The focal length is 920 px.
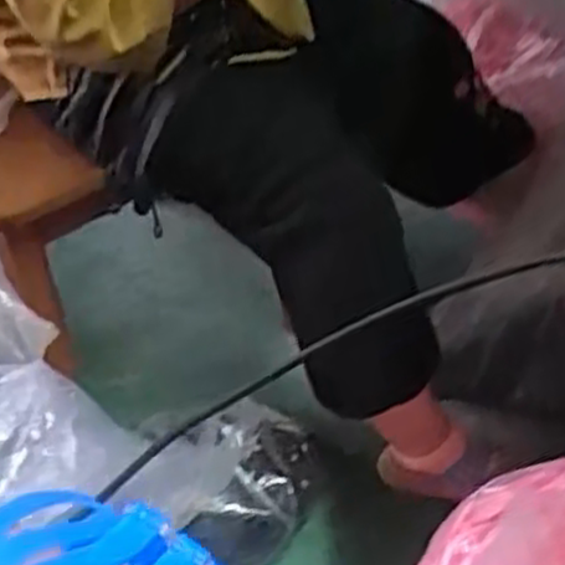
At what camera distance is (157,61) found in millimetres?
888

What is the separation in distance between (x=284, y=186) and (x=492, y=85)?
1.709 feet

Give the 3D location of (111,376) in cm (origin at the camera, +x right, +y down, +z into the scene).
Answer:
(-25.7, 14.2, 135.8)

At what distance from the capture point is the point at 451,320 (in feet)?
4.139

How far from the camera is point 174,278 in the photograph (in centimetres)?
158.1

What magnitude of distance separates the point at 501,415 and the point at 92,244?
709 mm

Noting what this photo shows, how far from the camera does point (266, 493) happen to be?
42.46 inches

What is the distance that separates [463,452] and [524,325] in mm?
200

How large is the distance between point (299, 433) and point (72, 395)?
32.9cm

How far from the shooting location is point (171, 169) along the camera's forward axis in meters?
0.941

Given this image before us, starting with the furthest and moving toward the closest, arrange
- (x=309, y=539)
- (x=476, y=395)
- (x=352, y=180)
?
(x=476, y=395) > (x=309, y=539) > (x=352, y=180)

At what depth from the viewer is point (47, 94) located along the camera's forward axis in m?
0.990

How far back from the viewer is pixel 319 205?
95.1cm

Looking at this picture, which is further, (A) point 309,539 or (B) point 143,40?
(A) point 309,539

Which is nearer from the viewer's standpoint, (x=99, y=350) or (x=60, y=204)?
(x=60, y=204)

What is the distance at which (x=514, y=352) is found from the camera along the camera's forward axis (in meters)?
1.241

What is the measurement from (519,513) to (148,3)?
583 millimetres

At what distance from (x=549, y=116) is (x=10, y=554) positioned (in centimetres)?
122.9

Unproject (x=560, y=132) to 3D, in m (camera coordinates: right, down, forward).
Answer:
(0.389, -0.207, 1.321)

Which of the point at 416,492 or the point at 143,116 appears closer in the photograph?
the point at 143,116

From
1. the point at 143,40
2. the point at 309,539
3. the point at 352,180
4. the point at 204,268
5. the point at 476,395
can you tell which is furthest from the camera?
the point at 204,268

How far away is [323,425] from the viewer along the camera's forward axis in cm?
116.8

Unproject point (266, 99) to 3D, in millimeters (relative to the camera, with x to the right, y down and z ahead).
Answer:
(-17, -185, 967)
